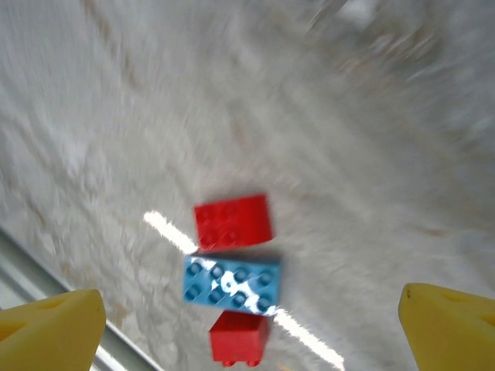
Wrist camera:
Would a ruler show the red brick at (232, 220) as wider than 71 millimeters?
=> No
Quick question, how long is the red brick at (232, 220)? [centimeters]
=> 4.9
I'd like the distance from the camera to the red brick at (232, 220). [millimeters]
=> 194
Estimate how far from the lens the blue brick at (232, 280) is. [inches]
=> 7.7
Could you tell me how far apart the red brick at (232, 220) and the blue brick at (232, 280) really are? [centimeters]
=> 3.9
